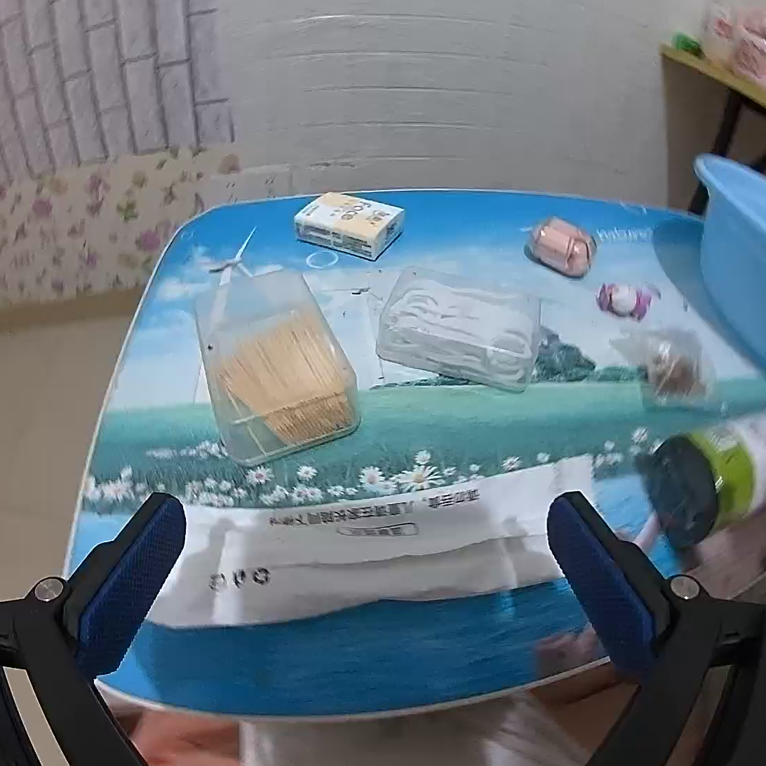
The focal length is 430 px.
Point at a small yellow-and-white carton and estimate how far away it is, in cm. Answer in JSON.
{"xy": [349, 224], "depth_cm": 27.1}
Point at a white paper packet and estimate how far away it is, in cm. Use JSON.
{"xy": [367, 555], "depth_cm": 15.0}
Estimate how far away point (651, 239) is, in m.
0.323
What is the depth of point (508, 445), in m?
0.185
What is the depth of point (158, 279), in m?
0.273
